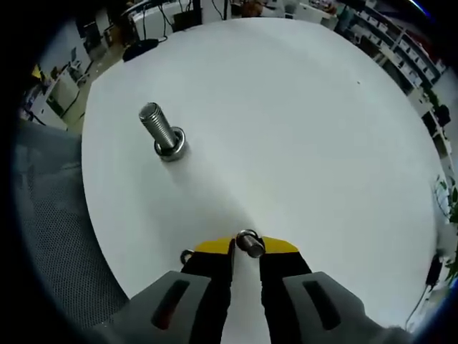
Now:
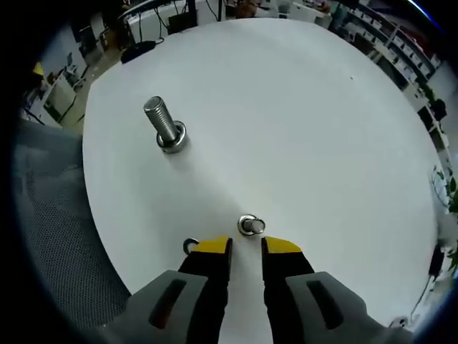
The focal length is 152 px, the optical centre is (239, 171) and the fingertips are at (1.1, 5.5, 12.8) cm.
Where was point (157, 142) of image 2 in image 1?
[155, 149]
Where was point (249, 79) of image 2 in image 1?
[253, 82]
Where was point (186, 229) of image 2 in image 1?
[184, 236]
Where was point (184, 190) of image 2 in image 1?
[184, 198]
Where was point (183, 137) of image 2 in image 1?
[182, 145]
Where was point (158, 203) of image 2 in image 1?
[156, 211]
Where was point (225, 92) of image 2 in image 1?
[227, 94]
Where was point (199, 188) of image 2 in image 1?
[199, 196]
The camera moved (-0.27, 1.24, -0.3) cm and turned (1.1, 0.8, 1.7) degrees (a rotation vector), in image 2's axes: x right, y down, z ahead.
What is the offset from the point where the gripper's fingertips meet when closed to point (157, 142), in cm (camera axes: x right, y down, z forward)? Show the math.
In image 1: (155, 149)
Lens distortion: too large to triangulate
Depth by eye ≈ 14.9 cm
Right of the camera ≈ -9.1 cm
Down from the camera ≈ -3.3 cm
Offset = (right, down, depth) - fingertips = (-9.1, -3.3, 14.9) - (1.1, 5.5, 12.8) = (-10.2, -8.8, 2.1) cm
Between the fingers? no
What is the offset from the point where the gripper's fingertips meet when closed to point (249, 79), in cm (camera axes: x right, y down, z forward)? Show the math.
In image 1: (253, 82)
Lens distortion: too large to triangulate
Depth by eye ≈ 21.3 cm
Right of the camera ≈ 1.6 cm
Down from the camera ≈ -14.8 cm
Offset = (right, down, depth) - fingertips = (1.6, -14.8, 21.3) - (1.1, 5.5, 12.8) = (0.5, -20.3, 8.5) cm
Between the fingers? no
